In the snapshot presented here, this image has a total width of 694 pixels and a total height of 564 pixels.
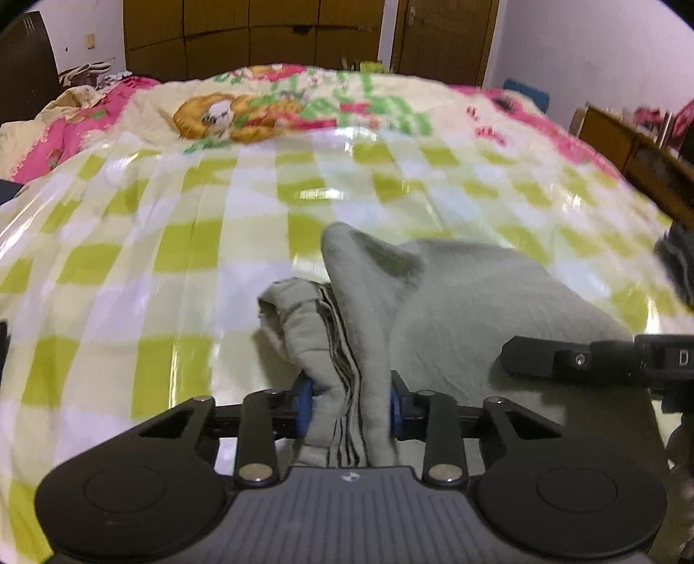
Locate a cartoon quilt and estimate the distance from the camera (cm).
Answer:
(270, 107), 50.7 cm

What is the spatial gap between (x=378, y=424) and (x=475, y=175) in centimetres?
39.8

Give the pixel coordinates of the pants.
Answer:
(456, 304)

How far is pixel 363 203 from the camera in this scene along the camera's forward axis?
331 millimetres

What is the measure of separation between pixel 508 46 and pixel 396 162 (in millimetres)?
2789

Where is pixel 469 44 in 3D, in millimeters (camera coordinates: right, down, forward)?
(1012, -2177, 1971)

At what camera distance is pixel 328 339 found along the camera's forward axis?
0.457ft

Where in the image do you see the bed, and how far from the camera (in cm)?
[174, 242], 23.5 cm

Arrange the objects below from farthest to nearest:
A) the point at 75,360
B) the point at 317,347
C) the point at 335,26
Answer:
the point at 335,26, the point at 75,360, the point at 317,347

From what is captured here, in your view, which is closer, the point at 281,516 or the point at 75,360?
the point at 281,516

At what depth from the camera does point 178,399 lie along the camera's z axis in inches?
6.33

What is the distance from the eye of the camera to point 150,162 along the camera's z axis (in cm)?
32.2

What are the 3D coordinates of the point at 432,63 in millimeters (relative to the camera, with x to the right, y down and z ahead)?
(678, -1953, 2085)

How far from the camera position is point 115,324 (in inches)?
7.27

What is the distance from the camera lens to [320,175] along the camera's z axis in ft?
1.191

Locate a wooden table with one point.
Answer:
(628, 144)

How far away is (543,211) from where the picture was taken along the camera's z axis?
36.8cm

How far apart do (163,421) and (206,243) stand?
7.32 inches

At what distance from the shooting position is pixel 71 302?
18.7 cm

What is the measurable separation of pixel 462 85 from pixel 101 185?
2912 mm

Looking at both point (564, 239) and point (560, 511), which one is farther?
point (564, 239)
